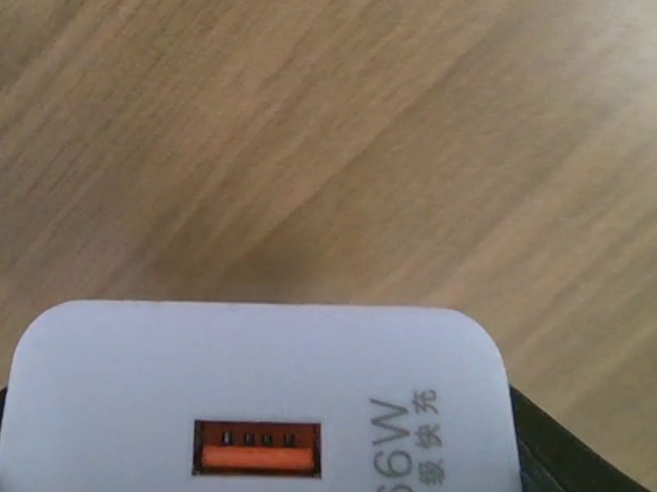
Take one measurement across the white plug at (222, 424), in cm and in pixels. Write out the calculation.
True size ~ 5.4 cm
Endpoints: (4, 424), (512, 424)
Size in the image = 512 - 4 = 508 px
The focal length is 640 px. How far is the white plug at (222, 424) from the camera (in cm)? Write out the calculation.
Depth = focal length * true size / size in the image = 640 * 5.4 / 508 = 6.8 cm
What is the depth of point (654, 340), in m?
0.123
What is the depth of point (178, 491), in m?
0.064
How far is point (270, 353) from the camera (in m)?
0.069
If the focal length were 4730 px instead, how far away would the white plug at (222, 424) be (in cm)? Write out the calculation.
Depth = focal length * true size / size in the image = 4730 * 5.4 / 508 = 50.3 cm
